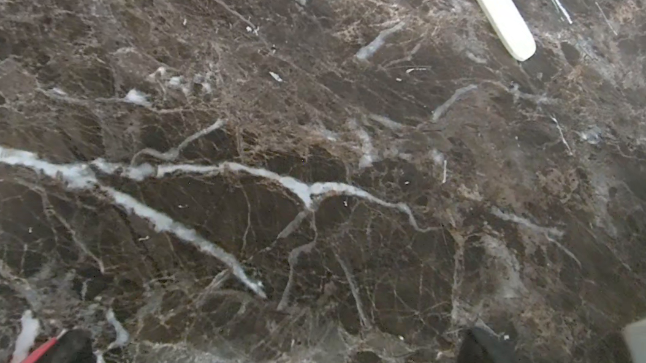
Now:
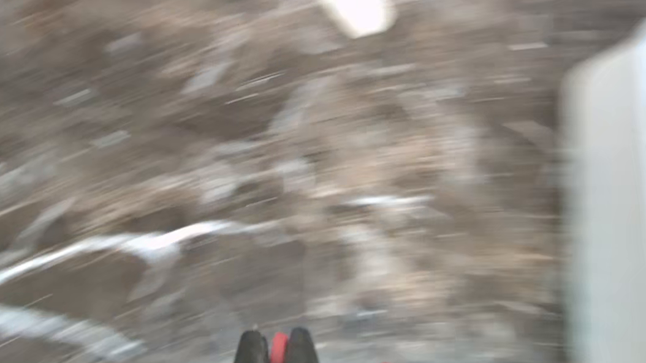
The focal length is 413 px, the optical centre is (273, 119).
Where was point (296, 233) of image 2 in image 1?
[437, 226]
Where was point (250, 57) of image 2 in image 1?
[404, 45]
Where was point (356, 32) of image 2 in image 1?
[515, 54]
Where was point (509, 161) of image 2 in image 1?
out of view
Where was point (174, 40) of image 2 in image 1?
[344, 9]
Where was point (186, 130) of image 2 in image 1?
[343, 91]
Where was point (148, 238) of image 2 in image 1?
[296, 181]
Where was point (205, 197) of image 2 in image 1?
[352, 160]
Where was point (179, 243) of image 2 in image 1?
[323, 196]
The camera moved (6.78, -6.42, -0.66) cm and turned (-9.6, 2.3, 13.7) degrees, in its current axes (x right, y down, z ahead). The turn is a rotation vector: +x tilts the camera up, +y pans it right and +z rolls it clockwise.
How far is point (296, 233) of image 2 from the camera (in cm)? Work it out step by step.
In image 1: (437, 226)
Lens distortion: small, but non-square pixels can throw off triangulation
Depth by eye ≈ 22.8 cm
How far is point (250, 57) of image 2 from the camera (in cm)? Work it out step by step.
In image 1: (404, 45)
Lens distortion: small
Corrected for the turn = (404, 45) rotated by (9.6, -2.3, -13.7) degrees = (362, -56)
Disparity in y = -56 - 57 = -113 px
Pixels from centre = -56 - 119 = -175 px
Depth = (focal length * move down - pixels from centre * move ahead) / disparity = (413 * (-6.42) - (-175) * (-0.66)) / (-113) = (-2651.46 - 115.5) / (-113) = -2766.96 / (-113) = 24.5 cm
